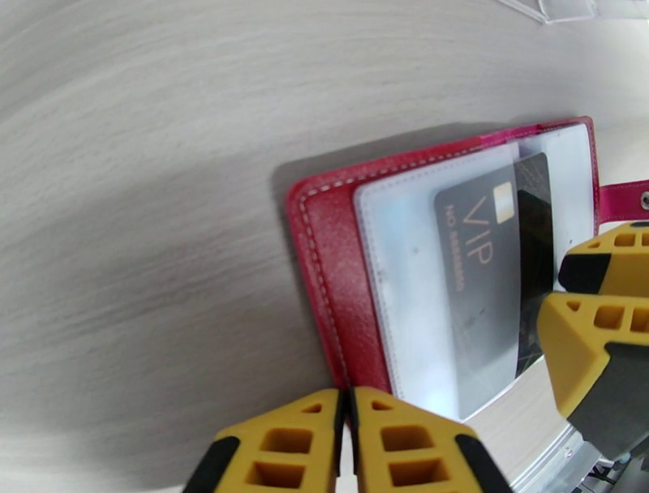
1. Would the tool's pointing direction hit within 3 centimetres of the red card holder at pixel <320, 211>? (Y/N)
N
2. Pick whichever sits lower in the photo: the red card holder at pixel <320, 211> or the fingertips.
the fingertips
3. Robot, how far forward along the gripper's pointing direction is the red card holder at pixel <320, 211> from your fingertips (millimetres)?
12 millimetres
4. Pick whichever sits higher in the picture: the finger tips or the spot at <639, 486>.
the finger tips
